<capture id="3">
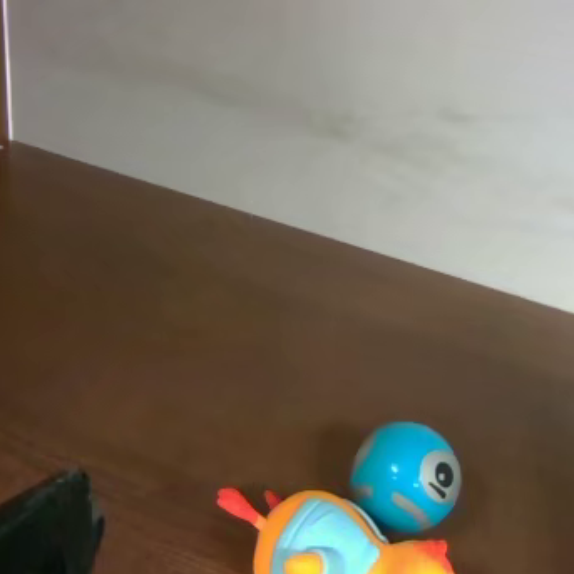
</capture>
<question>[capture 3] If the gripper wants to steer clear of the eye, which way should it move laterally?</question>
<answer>Left.</answer>
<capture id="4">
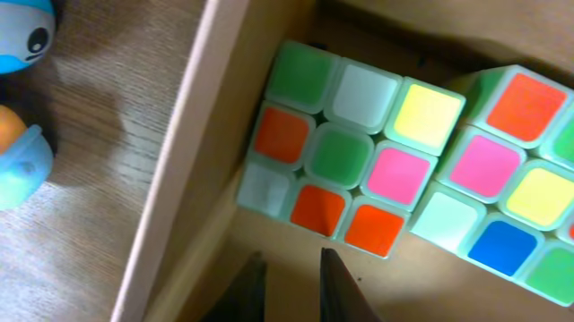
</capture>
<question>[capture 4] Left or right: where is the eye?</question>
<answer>Left.</answer>
